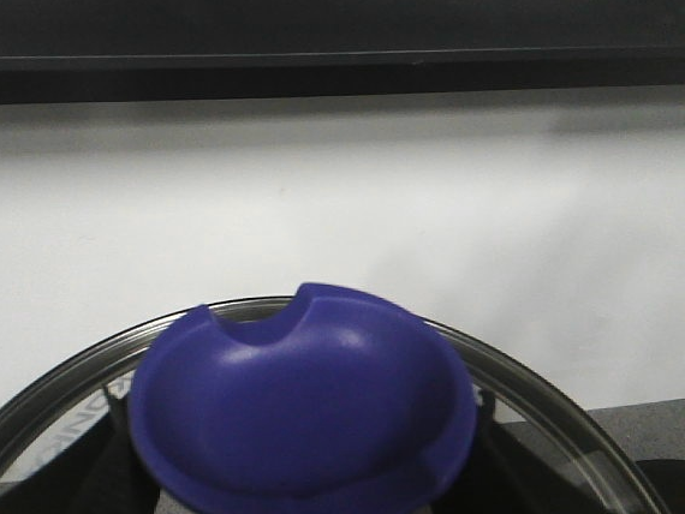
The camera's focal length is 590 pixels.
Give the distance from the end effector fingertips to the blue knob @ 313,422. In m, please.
0.011
